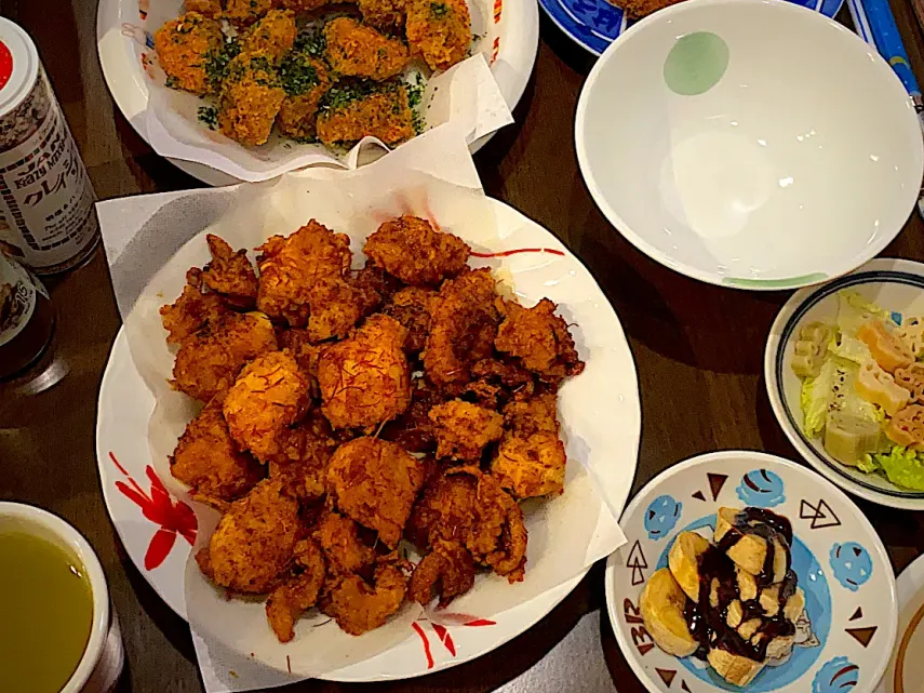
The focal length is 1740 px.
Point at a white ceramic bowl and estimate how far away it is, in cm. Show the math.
Position in the image: (750, 142)
Opposite edges: (581, 103), (919, 183)
Span in the image = sqrt((919 - 581)^2 + (183 - 103)^2) = 347 px
Physical span ≈ 16.5 cm
Distance from the camera = focal length * physical span / span in the image = 1740 * 16.5 / 347 = 82.7 cm
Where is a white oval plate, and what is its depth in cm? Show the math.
Position in the image: (432, 627)
Opposite edges: (117, 528), (640, 424)
Span in the image = sqrt((640 - 117)^2 + (528 - 424)^2) = 533 px
Physical span ≈ 22.3 cm
Distance from the camera = focal length * physical span / span in the image = 1740 * 22.3 / 533 = 72.8 cm
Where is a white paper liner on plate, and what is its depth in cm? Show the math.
Position in the image: (361, 213)
Opposite edges: (345, 176), (406, 632)
Span in the image = sqrt((406 - 345)^2 + (632 - 176)^2) = 460 px
Physical span ≈ 20.1 cm
Distance from the camera = focal length * physical span / span in the image = 1740 * 20.1 / 460 = 76.0 cm
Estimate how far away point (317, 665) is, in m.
0.711
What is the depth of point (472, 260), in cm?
78.9
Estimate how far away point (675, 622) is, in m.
0.738
